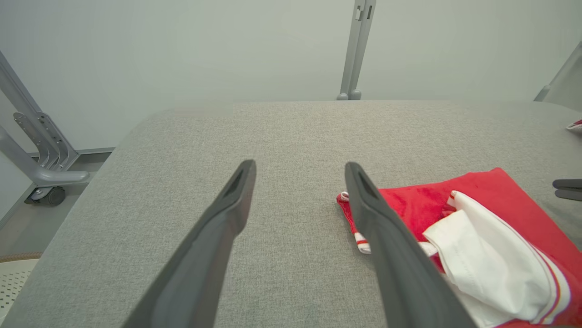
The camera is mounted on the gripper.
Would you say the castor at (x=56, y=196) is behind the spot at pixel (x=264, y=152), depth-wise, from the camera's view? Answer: yep
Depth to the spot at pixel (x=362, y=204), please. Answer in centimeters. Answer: 7.8
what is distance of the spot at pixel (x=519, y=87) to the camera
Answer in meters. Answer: 0.860
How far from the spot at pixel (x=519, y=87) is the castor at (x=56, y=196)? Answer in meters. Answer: 1.739
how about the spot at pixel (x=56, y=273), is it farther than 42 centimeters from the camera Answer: nope
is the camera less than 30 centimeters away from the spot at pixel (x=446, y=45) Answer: nope
